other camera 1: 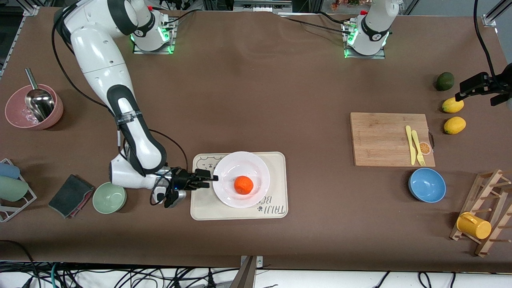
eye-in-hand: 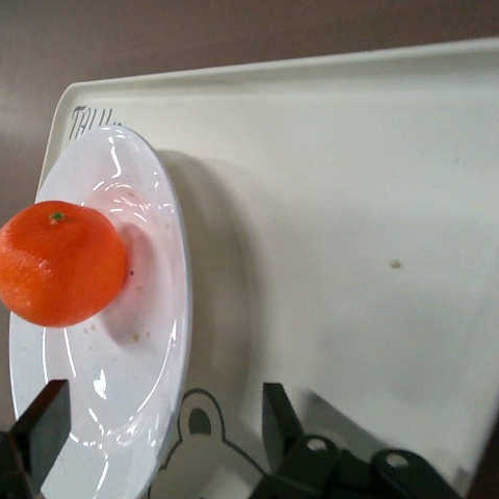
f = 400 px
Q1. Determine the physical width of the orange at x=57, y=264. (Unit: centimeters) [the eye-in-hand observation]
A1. ~7.1 cm

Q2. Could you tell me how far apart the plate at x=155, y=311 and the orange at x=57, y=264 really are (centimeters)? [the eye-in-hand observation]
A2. ~5.7 cm

